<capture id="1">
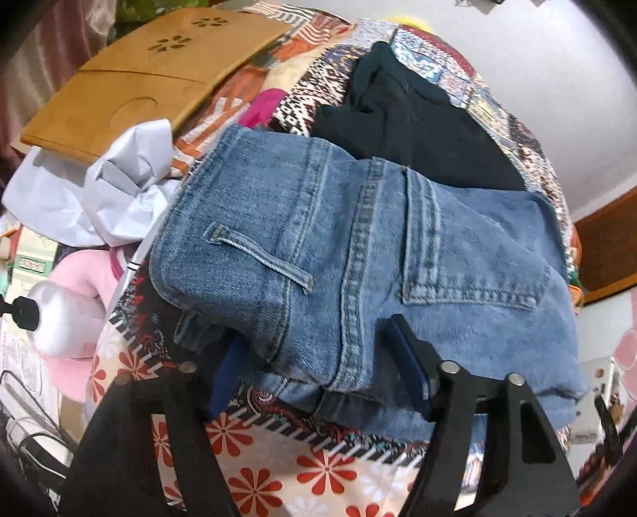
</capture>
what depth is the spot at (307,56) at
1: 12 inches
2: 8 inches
1
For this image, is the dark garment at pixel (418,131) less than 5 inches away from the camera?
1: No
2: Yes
1
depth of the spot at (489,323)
5 inches
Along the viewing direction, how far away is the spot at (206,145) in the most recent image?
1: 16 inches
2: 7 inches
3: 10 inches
3
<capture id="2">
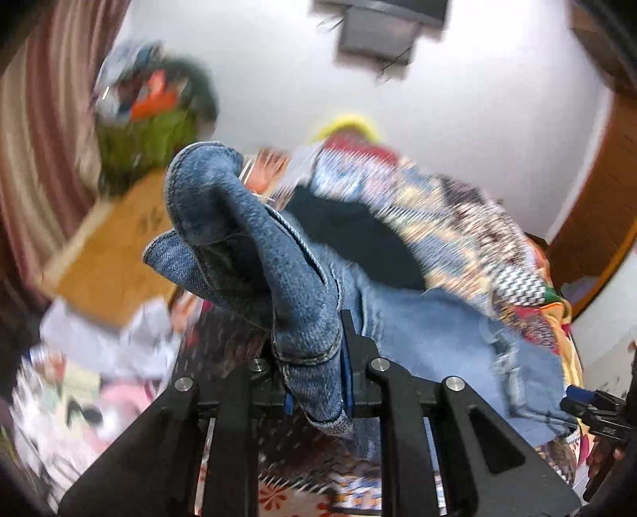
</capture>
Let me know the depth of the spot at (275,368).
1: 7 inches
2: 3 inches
2
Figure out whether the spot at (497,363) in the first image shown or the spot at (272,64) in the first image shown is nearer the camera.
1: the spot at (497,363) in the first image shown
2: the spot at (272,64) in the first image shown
1
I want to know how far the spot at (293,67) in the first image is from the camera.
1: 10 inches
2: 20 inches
1
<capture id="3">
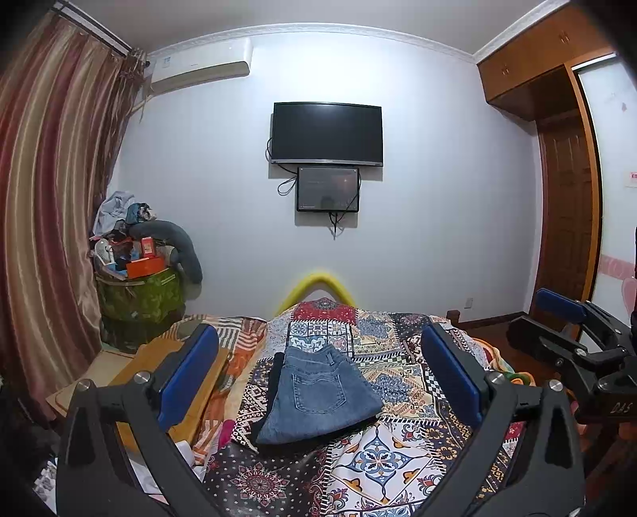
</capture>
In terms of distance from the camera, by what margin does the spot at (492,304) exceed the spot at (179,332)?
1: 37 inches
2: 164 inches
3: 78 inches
1
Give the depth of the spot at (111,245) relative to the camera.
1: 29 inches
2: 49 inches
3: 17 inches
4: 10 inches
2
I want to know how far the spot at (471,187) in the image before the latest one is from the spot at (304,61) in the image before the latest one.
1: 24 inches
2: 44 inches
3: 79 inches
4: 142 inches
2
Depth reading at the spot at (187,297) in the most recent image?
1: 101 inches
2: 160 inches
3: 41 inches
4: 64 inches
4
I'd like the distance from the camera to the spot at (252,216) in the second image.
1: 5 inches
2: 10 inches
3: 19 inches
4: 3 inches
4
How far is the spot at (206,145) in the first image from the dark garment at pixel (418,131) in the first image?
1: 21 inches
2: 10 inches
2
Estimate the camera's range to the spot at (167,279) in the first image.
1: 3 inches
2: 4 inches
2
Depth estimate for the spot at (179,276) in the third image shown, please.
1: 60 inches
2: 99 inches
1
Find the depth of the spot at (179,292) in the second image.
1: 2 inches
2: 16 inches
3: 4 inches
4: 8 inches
2
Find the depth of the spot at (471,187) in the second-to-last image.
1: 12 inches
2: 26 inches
2
